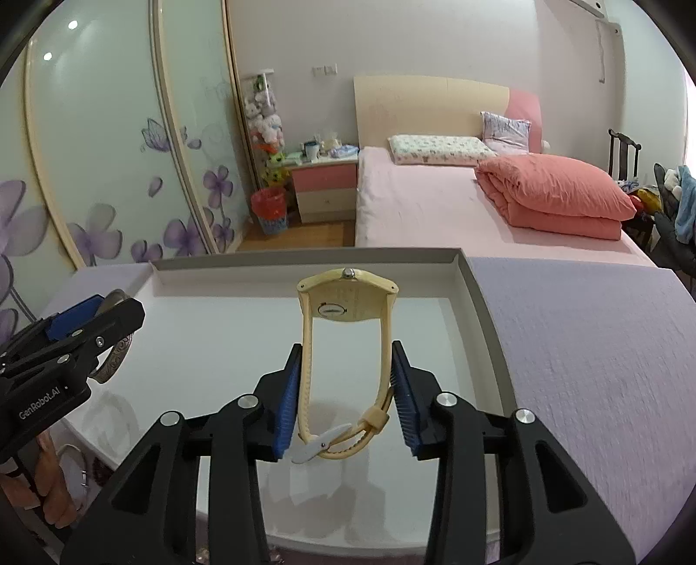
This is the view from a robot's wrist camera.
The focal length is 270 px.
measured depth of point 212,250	150 cm.
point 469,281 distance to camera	19 cm.
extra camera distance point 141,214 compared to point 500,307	72 cm.
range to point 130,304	12 cm.
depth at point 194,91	110 cm.
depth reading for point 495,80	137 cm.
